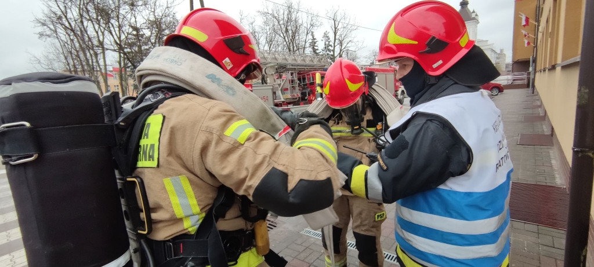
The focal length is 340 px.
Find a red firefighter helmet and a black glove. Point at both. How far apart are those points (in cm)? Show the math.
Red firefighter helmet: pixel (223, 41), depth ≈ 107.1 cm
Black glove: pixel (301, 121), depth ≈ 99.2 cm
Gap in the image plane ≈ 34.9 cm
Depth gap = 107.1 − 99.2 = 7.9 cm
Straight-line distance = √(gap in the image plane² + depth gap²) = √(34.9² + 7.9²) = 35.8 cm
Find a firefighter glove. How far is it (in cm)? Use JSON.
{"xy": [347, 167], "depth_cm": 111.4}
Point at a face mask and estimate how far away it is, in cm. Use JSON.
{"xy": [414, 80], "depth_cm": 121.1}
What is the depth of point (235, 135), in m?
0.805
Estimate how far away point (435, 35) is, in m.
1.120
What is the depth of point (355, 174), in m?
1.089
